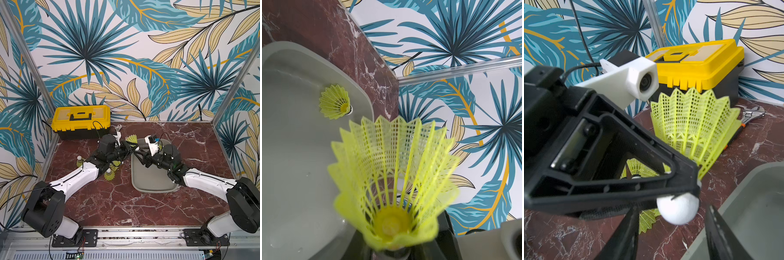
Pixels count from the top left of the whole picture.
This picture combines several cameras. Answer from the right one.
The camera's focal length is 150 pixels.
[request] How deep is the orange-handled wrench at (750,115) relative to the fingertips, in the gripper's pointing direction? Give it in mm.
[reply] The orange-handled wrench at (750,115) is 319 mm ahead.
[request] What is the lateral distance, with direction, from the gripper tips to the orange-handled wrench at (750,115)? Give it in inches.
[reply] Estimate: 8.6 in to the right.
